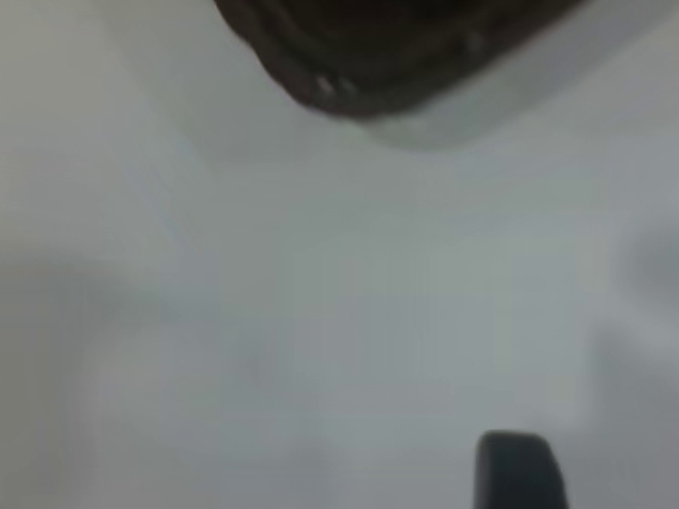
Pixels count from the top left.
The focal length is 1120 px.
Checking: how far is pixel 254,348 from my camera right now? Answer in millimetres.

In camera coordinates, pixel 254,348 has a depth of 400 mm.

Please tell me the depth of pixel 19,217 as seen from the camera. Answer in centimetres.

The distance between the lens and pixel 19,217 is 42.1 cm.

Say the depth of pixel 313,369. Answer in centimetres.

In camera coordinates, pixel 313,369 has a depth of 39.5 cm.

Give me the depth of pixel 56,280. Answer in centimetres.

From the viewpoint of this photo, pixel 56,280 is 41.7 cm away.

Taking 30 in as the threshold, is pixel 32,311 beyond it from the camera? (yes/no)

No.

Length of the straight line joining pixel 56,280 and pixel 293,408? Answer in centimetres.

The real-world distance between pixel 56,280 and pixel 293,408 is approximately 10.1 cm.

